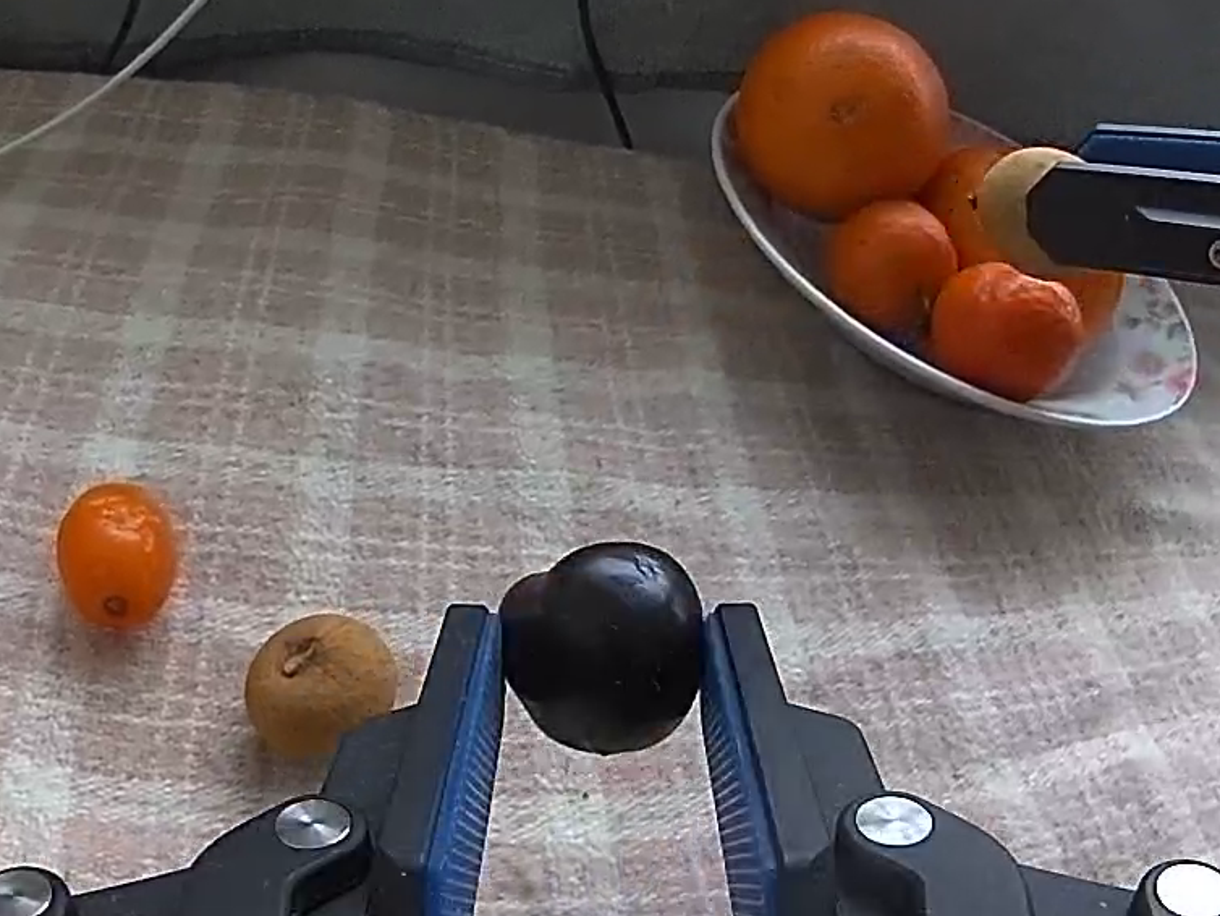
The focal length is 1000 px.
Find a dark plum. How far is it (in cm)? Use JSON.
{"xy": [607, 667], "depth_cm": 11.1}
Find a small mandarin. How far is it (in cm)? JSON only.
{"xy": [117, 554], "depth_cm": 16.0}
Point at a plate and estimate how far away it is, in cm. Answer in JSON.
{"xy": [1141, 356], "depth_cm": 29.5}
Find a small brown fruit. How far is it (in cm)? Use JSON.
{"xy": [319, 683], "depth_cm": 15.3}
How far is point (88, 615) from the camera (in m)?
0.160
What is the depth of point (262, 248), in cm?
25.2
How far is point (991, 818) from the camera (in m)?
0.185
